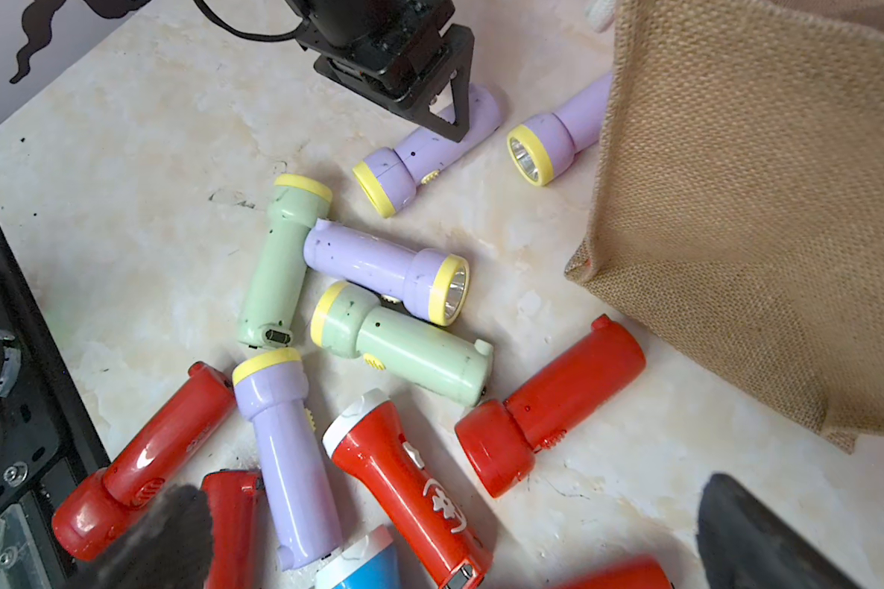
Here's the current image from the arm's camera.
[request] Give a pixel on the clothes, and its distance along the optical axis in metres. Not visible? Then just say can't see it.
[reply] can't see it
